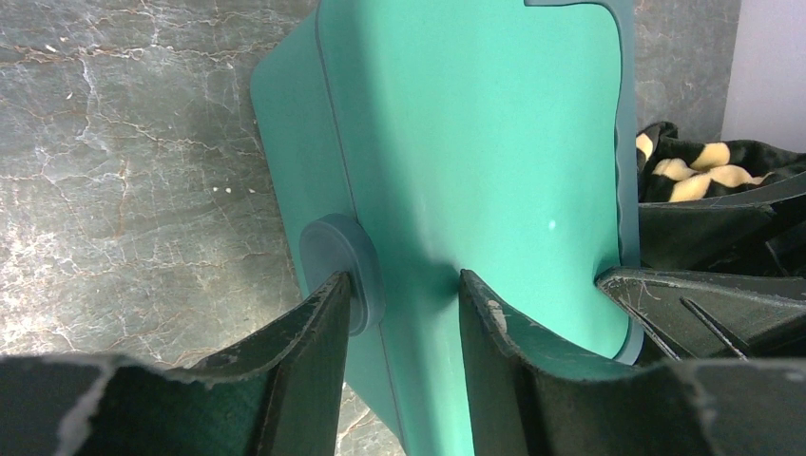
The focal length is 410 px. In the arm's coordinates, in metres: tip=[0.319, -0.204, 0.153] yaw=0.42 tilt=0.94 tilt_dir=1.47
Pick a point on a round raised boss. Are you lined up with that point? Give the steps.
Round raised boss: at (333, 256)
Going straight down, the gripper lands at: (404, 280)
Error right in the image: about -0.019 m
Error up in the image: about 0.009 m
Image right, in the arm's axes = (cos(yaw), sin(yaw)) = (cos(0.42), sin(0.42)) = (0.913, 0.408)
Image up, in the arm's axes = (-sin(yaw), cos(yaw)) = (-0.408, 0.913)
Move = error right * image right + error up * image up = -0.019 * (0.913, 0.408) + 0.009 * (-0.408, 0.913) = (-0.021, 0.000) m
New position = tip + move = (0.319, -0.204) + (-0.021, 0.000) = (0.298, -0.204) m
Distance to move = sqrt((-0.021)^2 + 0.000^2) = 0.021 m
Lined up (within 0.02 m)? 0.021 >= 0.02, so no
